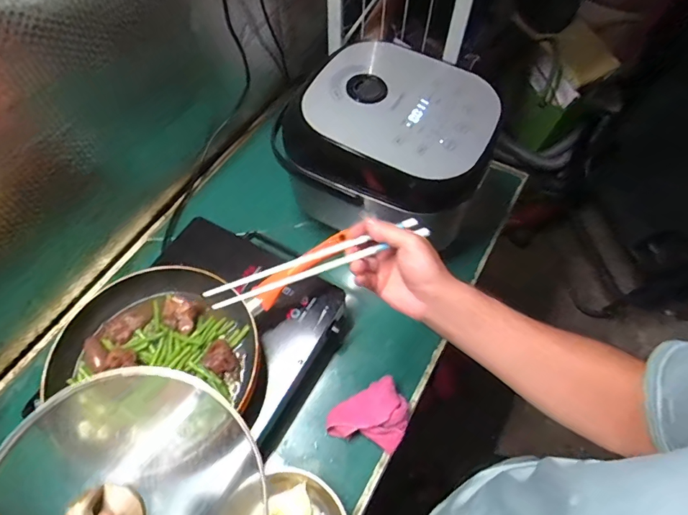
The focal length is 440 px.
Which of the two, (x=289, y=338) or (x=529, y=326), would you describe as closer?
(x=529, y=326)

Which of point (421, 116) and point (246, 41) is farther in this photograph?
point (246, 41)

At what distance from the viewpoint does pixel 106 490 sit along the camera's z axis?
1.322 ft

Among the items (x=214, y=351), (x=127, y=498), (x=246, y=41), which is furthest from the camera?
(x=246, y=41)

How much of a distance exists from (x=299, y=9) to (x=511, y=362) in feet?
2.883

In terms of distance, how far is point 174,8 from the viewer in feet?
2.399

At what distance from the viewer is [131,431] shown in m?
0.595

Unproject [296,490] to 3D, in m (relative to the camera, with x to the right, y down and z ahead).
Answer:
(-0.065, 0.324, 0.606)

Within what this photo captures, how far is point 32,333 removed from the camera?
2.454ft

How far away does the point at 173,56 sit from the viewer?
2.623ft

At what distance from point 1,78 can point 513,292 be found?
1872mm

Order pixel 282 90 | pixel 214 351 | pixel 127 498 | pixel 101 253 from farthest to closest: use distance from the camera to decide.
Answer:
pixel 282 90 → pixel 101 253 → pixel 214 351 → pixel 127 498

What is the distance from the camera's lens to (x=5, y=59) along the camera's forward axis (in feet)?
1.755

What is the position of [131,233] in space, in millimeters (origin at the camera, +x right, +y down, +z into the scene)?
(-411, -47, 842)

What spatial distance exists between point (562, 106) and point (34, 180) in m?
1.525

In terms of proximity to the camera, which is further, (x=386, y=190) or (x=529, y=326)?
(x=386, y=190)

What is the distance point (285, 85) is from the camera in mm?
1063

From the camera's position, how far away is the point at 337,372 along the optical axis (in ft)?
2.300

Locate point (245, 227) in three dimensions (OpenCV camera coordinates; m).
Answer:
(-0.197, -0.059, 0.866)

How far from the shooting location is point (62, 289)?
780 millimetres

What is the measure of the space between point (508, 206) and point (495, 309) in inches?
21.43

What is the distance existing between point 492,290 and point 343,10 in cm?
134.0

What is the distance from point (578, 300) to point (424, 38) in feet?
4.721
